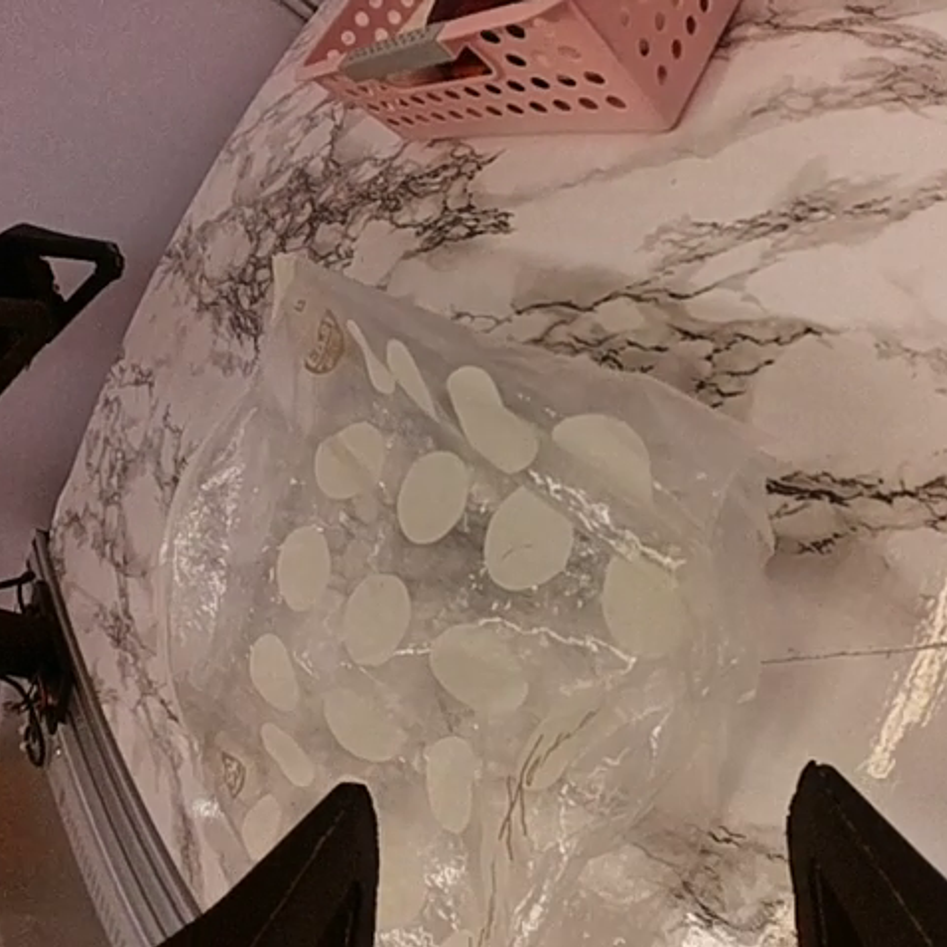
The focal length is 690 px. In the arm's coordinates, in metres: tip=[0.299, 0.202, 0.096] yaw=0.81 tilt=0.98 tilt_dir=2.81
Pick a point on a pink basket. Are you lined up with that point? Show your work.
Pink basket: pixel (556, 64)
Spot straight below the gripper: (757, 778)
Gap right in the picture ≈ -0.026 m
Gap up in the picture ≈ 0.240 m
Picture right, in the arm's axes = (cos(yaw), sin(yaw)) = (cos(0.81), sin(0.81)) = (0.689, 0.724)
Picture up, in the arm's axes = (-sin(yaw), cos(yaw)) = (-0.724, 0.689)
Move = gap right · picture right + gap up · picture up = -0.026 · (0.689, 0.724) + 0.240 · (-0.724, 0.689) = (-0.192, 0.147) m
Goal = tip + move = (0.299, 0.202) + (-0.192, 0.147) = (0.107, 0.349) m
Distance to move = √((-0.192)² + 0.147²) = 0.242 m
Lined up (within 0.02 m)? 0.242 ≥ 0.02, so no
